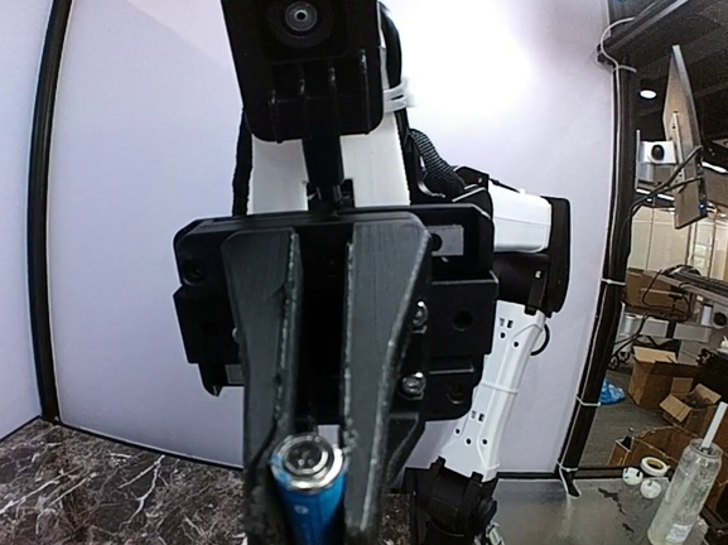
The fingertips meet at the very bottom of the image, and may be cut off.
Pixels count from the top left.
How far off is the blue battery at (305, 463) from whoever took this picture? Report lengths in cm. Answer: About 5.9 cm.
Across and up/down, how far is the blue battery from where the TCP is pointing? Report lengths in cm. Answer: Left 0.3 cm and up 4.2 cm.
